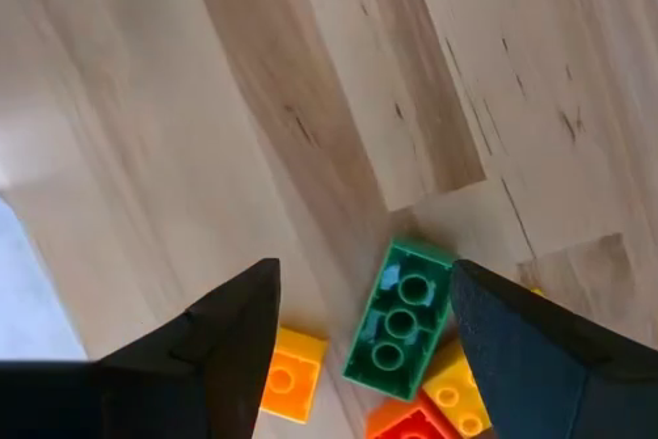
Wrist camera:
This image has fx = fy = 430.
[request] gap between jaw tips and the green block at (400,321)?
a: 14.5 centimetres
b: 4.0 centimetres
c: 7.6 centimetres
[reply] c: 7.6 centimetres
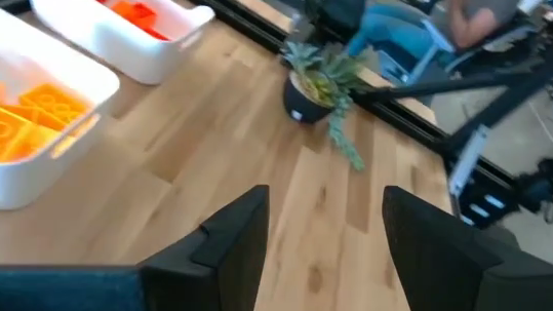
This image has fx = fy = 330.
[request] gap between jaw tips and the orange bricks at (13,125)?
a: 20.9 centimetres
b: 31.6 centimetres
[reply] b: 31.6 centimetres
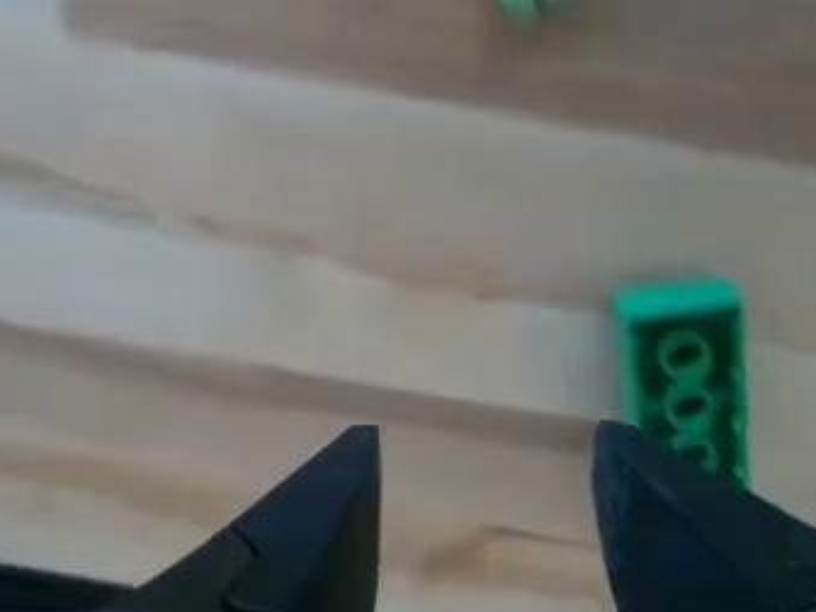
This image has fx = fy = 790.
[request] gap between jaw tips and the green block at (693,377)?
a: 12.7 centimetres
b: 6.9 centimetres
[reply] a: 12.7 centimetres
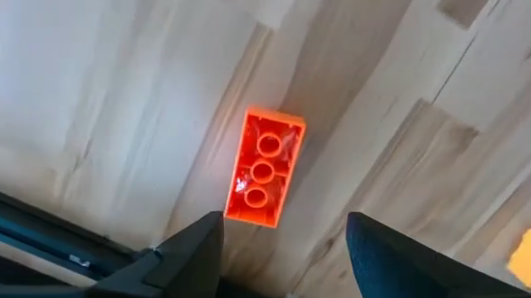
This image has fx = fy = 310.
[request] gap between jaw tips and the red-orange block at (265,169)?
a: 12.3 centimetres
b: 7.1 centimetres
[reply] b: 7.1 centimetres
